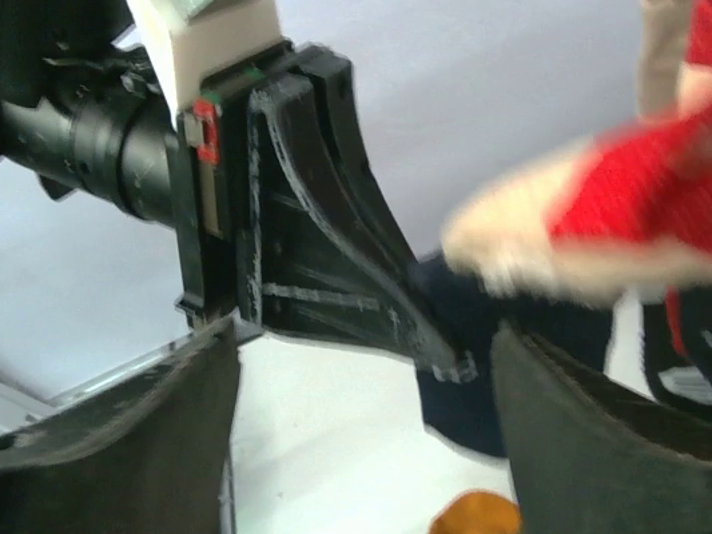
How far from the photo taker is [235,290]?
0.728 ft

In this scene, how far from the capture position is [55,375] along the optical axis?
80.6 cm

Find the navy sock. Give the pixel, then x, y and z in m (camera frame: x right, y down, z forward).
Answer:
[457,399], at (0.042, 0.055, 0.239)

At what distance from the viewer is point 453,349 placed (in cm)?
21.4

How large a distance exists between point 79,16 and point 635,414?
0.688 feet

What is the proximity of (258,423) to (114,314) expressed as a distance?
0.273 m

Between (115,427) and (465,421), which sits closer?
(115,427)

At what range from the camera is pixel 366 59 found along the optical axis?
0.640 meters

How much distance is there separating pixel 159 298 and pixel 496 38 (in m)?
0.533

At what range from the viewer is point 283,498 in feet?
1.814

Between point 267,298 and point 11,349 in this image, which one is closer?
point 267,298

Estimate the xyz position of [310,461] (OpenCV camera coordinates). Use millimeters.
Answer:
(-45, 193, 574)

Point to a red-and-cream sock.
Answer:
(711, 212)

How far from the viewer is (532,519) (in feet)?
0.357

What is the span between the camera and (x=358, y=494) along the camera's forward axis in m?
0.526

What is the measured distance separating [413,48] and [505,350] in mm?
580

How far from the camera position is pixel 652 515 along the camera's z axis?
0.206 feet

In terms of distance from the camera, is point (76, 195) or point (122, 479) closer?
point (122, 479)

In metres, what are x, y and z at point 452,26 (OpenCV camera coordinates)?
(0.108, -0.270, 0.639)
